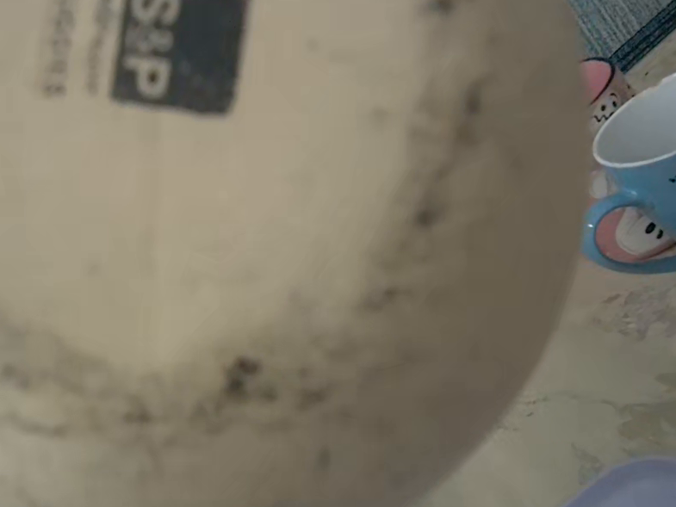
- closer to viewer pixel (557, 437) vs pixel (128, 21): pixel (128, 21)
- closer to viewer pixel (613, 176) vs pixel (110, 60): pixel (110, 60)
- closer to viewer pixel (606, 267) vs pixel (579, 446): pixel (579, 446)
